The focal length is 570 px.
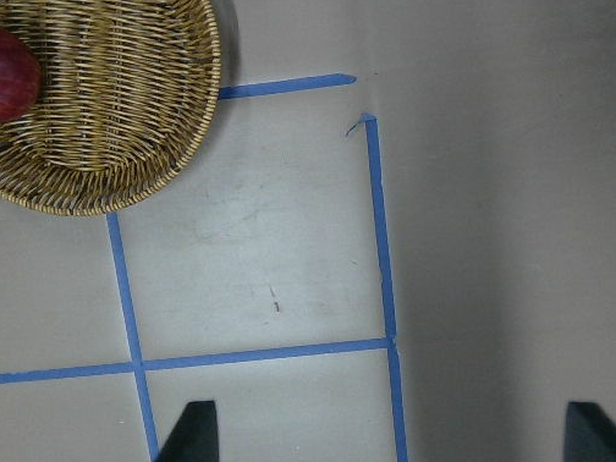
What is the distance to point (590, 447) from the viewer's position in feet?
0.41

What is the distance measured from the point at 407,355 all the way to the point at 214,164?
9.62 inches

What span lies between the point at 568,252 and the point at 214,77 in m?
0.34

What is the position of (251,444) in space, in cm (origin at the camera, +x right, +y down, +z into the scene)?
(-5.4, 20.3, 54.2)

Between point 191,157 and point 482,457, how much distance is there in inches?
15.02

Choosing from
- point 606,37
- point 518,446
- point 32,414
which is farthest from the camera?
point 32,414

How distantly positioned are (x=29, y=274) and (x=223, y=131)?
224 mm

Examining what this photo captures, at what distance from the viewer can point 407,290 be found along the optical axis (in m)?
0.50

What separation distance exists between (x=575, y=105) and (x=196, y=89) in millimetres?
318

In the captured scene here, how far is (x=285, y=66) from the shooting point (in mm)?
481

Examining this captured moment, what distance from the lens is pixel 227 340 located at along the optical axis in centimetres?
52.6

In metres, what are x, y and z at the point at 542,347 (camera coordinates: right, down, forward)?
(0.212, 0.106, 0.503)

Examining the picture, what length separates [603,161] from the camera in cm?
47.2

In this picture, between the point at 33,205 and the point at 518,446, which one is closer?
the point at 33,205

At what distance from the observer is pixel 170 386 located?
538mm

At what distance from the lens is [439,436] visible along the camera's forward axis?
0.53m

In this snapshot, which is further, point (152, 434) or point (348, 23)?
point (152, 434)

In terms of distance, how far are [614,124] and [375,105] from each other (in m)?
0.20

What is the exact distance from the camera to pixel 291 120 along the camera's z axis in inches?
19.21

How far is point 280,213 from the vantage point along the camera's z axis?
0.50 m

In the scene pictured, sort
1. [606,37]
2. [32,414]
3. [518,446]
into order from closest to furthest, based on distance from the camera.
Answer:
[606,37] → [518,446] → [32,414]

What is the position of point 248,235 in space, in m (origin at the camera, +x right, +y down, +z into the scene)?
(-0.053, 0.004, 0.508)

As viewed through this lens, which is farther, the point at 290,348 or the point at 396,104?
the point at 290,348
